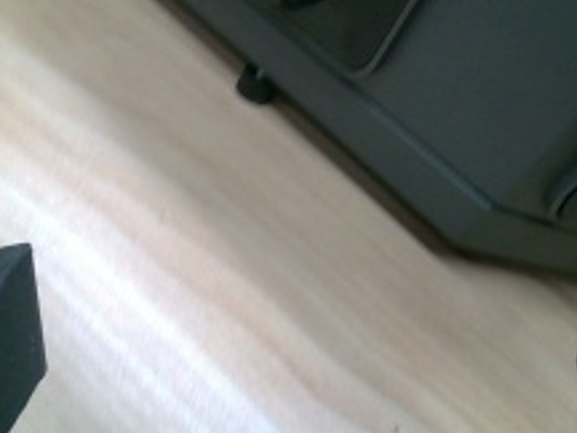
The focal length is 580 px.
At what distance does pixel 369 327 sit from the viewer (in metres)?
0.200

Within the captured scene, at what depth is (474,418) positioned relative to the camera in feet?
0.633

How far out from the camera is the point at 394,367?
19.3 centimetres

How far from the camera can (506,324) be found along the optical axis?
23.0 centimetres

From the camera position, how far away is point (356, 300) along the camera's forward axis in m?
0.205

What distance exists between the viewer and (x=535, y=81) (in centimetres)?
20.3
